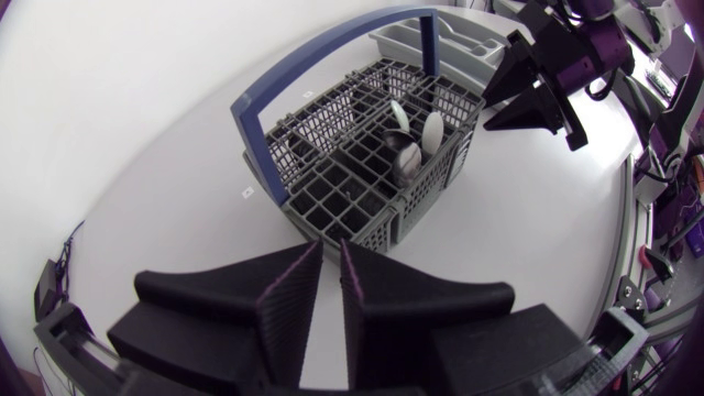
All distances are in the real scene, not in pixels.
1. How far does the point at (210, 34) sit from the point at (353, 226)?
approximately 60cm
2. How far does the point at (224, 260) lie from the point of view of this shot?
approximately 30cm
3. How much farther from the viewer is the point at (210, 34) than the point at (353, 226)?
approximately 31cm
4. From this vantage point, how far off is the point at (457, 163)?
approximately 27cm
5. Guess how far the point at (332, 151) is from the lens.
approximately 21cm
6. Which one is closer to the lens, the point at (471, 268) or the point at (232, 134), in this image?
the point at (471, 268)
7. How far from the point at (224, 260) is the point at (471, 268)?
approximately 31cm
